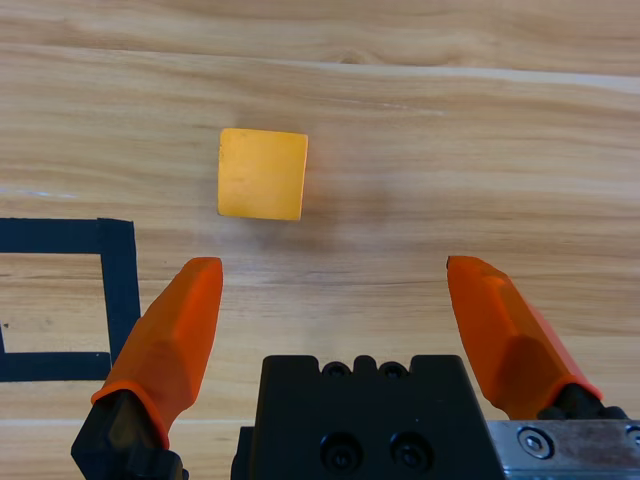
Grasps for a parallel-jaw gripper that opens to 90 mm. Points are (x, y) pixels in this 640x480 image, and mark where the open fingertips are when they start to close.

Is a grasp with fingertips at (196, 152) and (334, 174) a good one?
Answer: Yes

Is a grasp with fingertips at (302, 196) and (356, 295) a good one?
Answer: No

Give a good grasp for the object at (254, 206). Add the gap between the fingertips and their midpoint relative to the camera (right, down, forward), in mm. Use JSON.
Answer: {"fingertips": [[207, 165], [324, 176]], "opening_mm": 61, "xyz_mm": [-28, -40, 204]}

